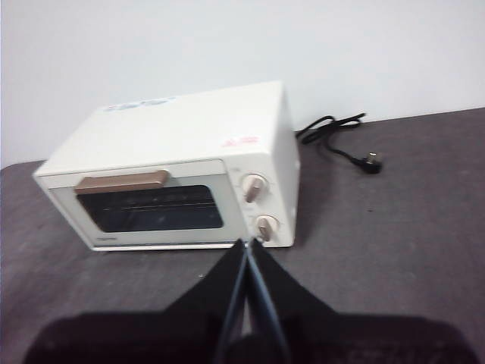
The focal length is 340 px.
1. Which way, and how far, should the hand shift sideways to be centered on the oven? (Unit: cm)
left by 8.7cm
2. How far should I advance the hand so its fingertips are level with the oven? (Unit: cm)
31.3cm
